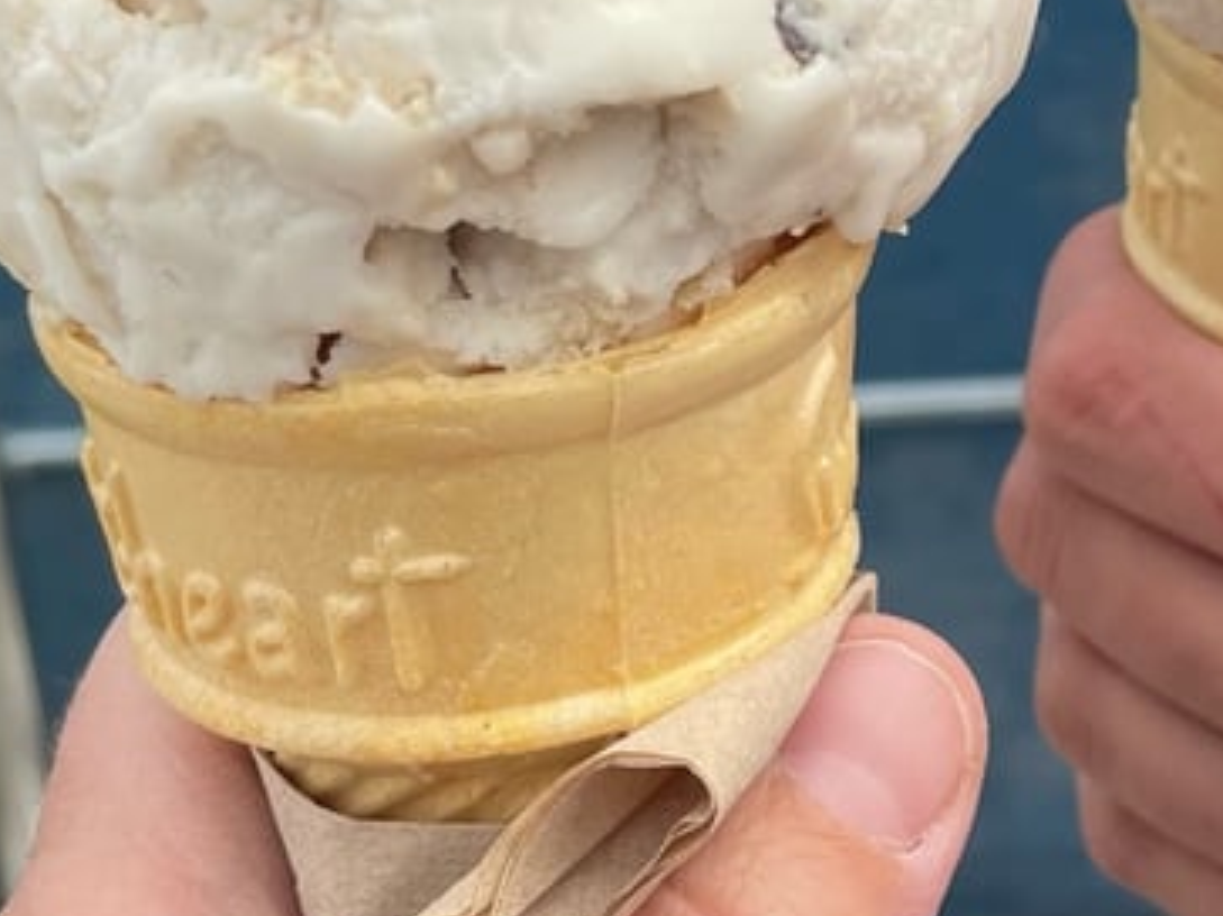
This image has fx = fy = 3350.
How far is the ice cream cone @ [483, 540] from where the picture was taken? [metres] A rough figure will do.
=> 0.21
